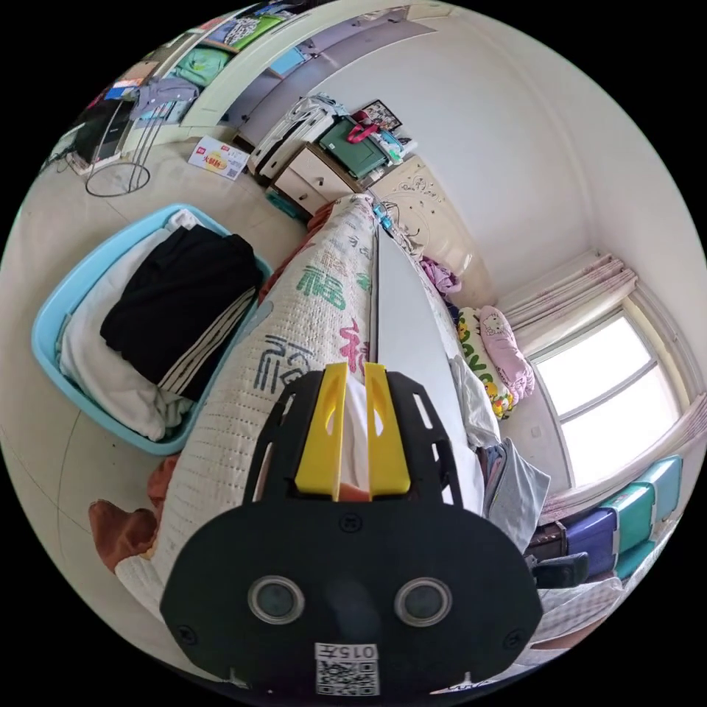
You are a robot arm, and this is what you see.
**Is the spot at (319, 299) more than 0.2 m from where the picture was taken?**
yep

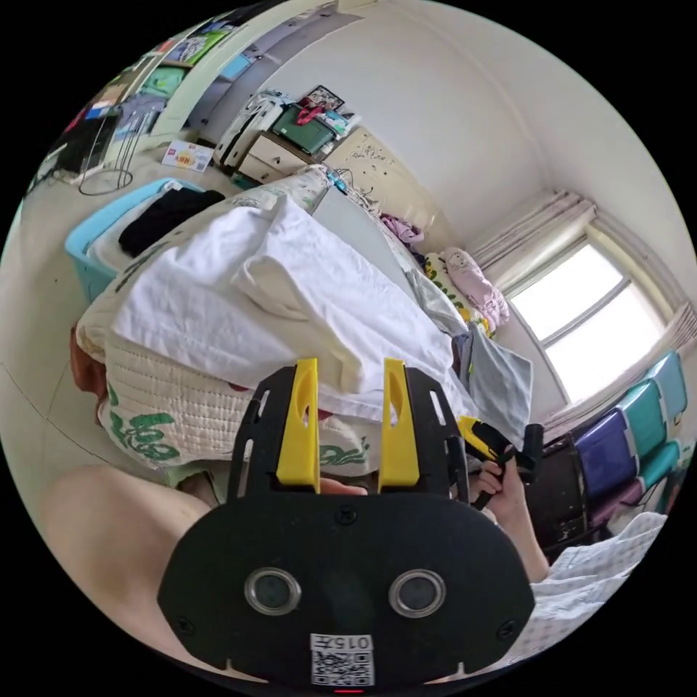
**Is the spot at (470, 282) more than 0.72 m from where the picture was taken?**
yep

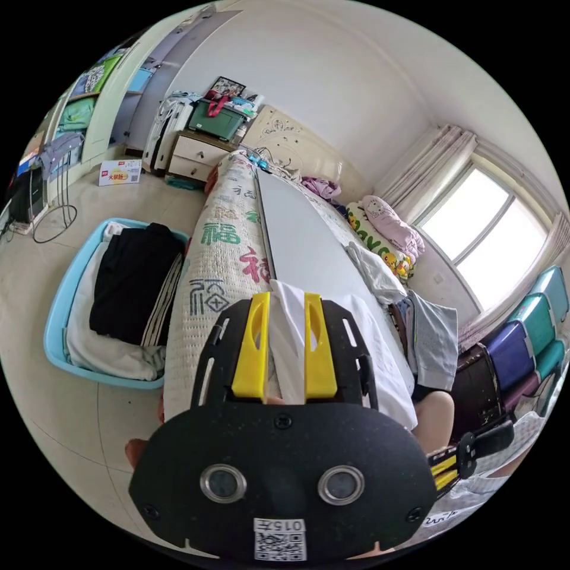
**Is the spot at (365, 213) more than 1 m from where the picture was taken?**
yep

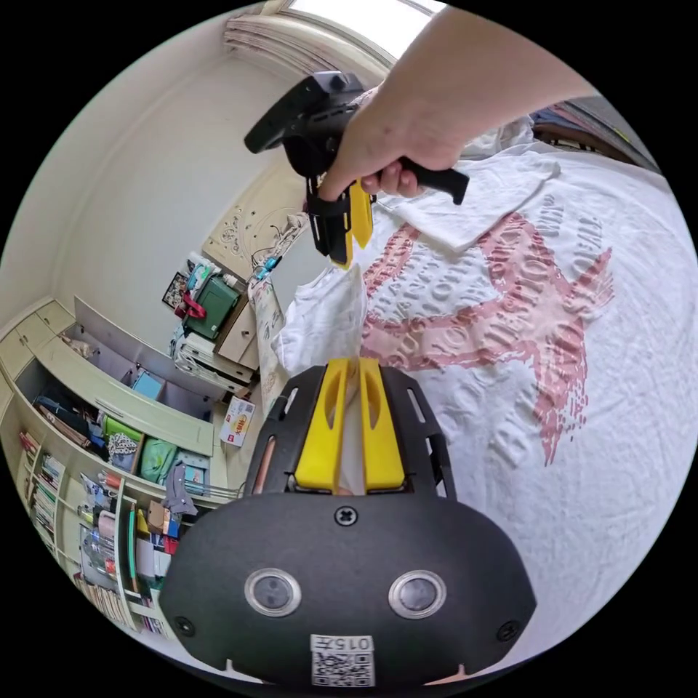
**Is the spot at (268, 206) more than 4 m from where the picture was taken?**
nope

